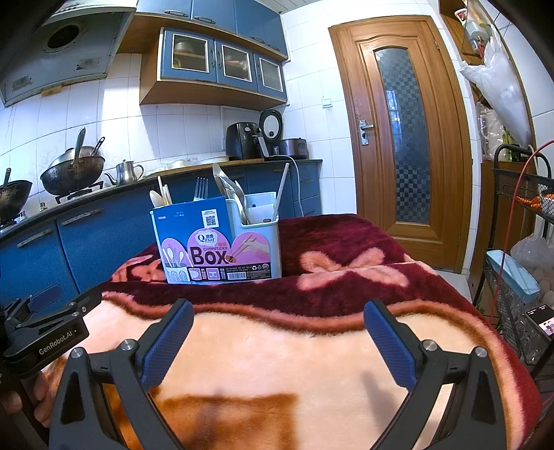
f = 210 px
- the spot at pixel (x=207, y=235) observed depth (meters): 0.266
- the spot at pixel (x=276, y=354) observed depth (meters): 0.156
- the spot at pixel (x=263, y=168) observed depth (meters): 1.074
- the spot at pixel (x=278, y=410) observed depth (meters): 0.105
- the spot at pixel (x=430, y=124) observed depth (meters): 0.948
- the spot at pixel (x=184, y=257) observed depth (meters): 0.280
